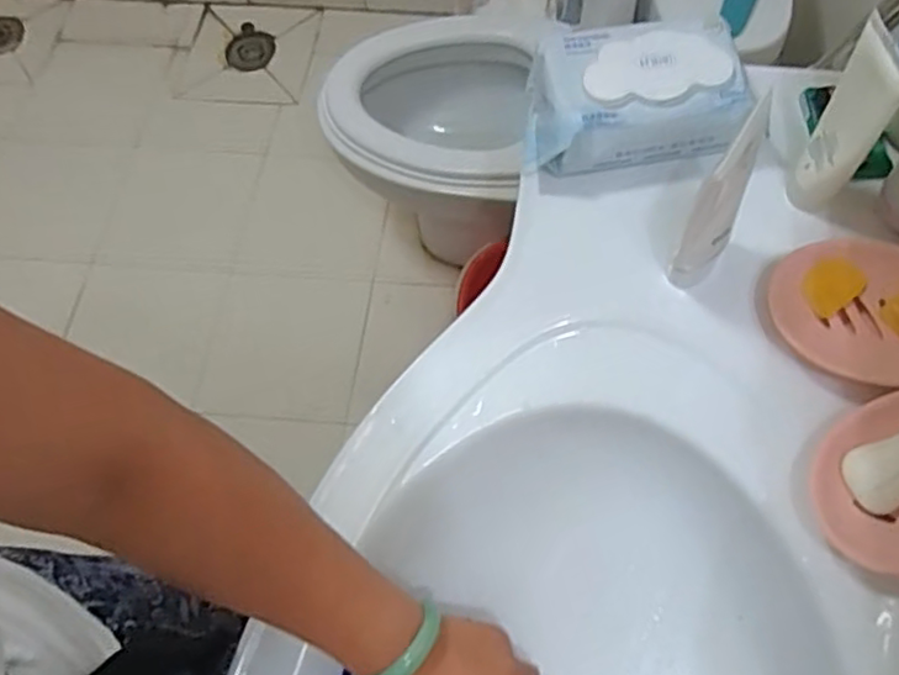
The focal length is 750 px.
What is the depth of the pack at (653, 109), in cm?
62.3
